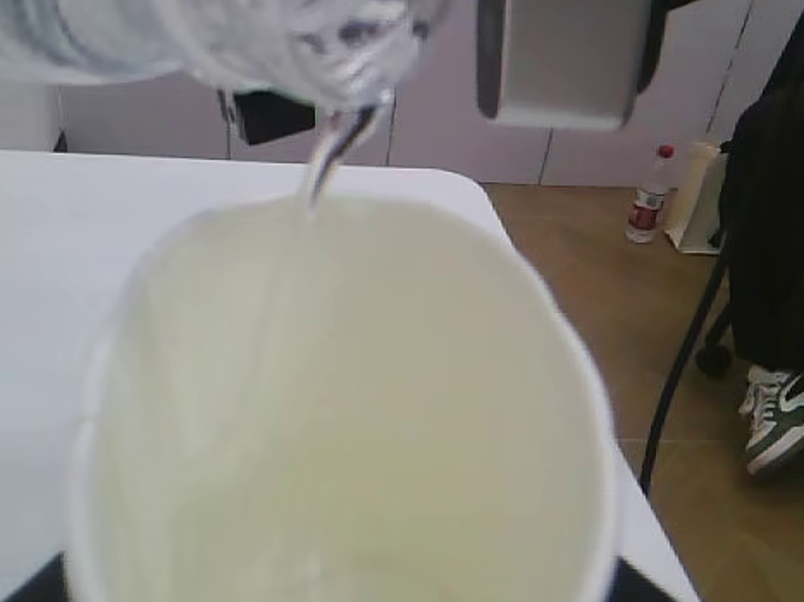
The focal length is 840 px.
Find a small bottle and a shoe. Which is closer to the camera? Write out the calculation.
Small bottle: pixel (655, 186), depth ≈ 219.0 cm
Shoe: pixel (789, 405), depth ≈ 145.1 cm
Comparison: 145.1 < 219.0
Closer: shoe
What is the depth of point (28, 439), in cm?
29.9
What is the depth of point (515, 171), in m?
2.327
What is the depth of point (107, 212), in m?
0.446
